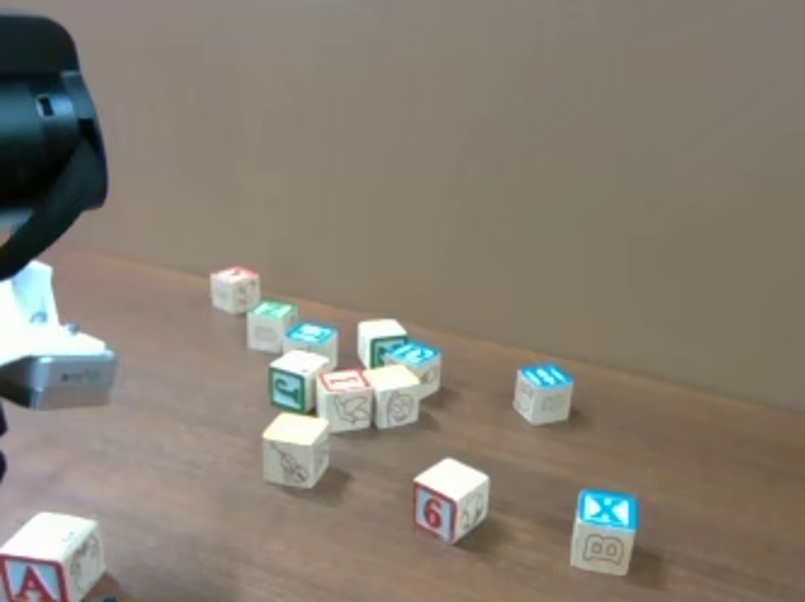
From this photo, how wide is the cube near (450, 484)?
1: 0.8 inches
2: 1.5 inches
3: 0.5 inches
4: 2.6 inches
2
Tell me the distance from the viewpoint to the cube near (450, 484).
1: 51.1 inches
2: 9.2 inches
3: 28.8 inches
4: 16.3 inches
4
